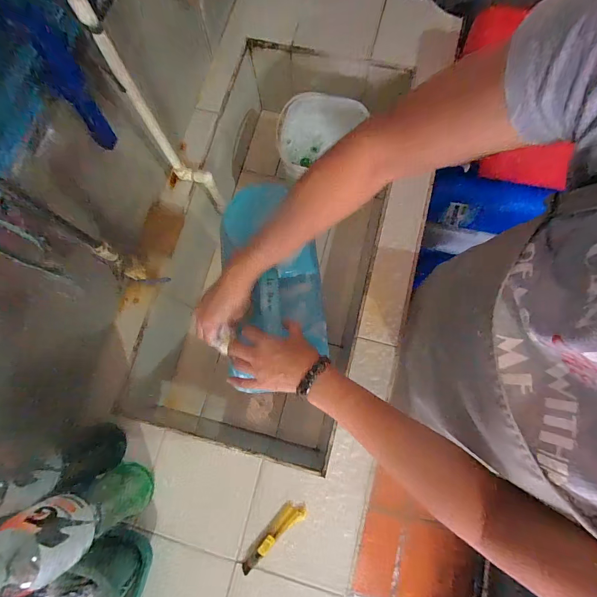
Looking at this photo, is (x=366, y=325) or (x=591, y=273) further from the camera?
(x=366, y=325)

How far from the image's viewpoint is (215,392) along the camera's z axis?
2.757ft

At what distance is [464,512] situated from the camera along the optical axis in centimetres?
30.4

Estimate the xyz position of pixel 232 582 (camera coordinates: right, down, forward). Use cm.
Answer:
(-11.8, 50.6, 54.5)

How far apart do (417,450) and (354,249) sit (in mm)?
589

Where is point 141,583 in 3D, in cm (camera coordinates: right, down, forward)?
(-25.7, 46.6, 49.6)

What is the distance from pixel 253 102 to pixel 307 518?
1.116m

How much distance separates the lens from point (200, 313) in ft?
1.466

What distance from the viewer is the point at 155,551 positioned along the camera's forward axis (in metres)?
0.530

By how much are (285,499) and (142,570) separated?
0.836ft

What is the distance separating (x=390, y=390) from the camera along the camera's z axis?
62.3 centimetres

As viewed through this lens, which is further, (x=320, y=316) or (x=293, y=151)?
(x=293, y=151)

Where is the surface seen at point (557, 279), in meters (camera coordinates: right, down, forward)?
(0.170, -0.012, 0.218)

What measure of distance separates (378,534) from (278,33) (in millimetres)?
1853

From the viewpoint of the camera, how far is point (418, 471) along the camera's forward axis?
334 mm

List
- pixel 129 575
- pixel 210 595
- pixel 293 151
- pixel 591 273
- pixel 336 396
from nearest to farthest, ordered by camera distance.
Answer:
1. pixel 591 273
2. pixel 336 396
3. pixel 129 575
4. pixel 210 595
5. pixel 293 151

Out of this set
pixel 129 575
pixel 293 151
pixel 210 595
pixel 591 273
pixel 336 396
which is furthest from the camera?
pixel 293 151

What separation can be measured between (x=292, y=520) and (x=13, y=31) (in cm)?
80.0

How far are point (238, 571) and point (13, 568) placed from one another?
0.353 meters

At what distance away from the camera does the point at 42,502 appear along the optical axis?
0.392 meters

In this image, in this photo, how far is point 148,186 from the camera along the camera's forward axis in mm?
667

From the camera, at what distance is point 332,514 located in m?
0.571

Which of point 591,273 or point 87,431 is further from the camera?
point 87,431
